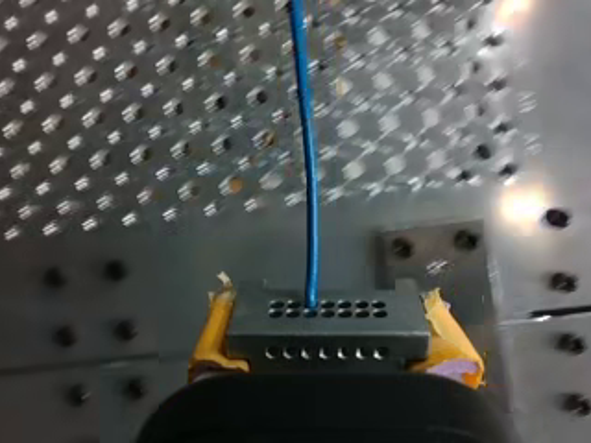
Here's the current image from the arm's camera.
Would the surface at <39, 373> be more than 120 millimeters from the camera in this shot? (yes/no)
yes
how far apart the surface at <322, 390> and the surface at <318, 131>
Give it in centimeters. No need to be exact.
They're about 20 centimeters apart.
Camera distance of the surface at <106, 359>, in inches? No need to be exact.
11 inches.
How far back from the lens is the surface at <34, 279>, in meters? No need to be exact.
I'd estimate 0.28 meters.
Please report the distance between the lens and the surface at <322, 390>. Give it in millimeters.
Estimated at 80 millimeters.
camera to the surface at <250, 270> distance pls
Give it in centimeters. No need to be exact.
The depth is 27 centimeters.
